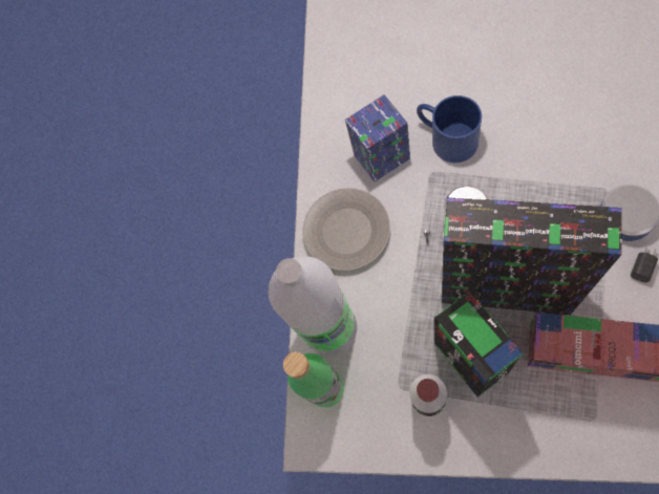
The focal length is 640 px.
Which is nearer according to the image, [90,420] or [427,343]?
[427,343]

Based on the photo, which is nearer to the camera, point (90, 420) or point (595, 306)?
point (595, 306)

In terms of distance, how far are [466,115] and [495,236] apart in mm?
404

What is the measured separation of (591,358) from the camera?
2.901 feet

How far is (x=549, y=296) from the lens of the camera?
2.928ft

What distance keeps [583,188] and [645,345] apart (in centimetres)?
28.0

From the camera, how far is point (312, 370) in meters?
0.809

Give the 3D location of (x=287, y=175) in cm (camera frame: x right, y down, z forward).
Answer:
(-13.9, -23.4, 208.9)

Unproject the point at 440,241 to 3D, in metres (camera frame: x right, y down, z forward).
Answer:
(0.181, -0.009, 1.043)

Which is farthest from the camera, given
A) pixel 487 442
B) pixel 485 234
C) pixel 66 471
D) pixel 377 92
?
pixel 66 471

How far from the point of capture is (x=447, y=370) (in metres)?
0.973

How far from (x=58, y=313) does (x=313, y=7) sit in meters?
1.351

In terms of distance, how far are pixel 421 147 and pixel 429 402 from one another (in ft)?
1.498

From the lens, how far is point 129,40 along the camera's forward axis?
238.2 centimetres

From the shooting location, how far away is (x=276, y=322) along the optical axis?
6.324 feet

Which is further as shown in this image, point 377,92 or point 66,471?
point 66,471

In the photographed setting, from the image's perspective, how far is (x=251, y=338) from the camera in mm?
1923

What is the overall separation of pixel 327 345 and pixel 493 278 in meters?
0.260

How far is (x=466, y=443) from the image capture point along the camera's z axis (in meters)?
0.936

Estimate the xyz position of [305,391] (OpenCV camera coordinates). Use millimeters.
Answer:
(-31, 192, 843)

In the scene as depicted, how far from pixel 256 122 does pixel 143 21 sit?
0.662m

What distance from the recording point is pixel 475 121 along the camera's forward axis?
3.480ft

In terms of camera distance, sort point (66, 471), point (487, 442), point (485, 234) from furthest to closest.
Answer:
point (66, 471), point (487, 442), point (485, 234)
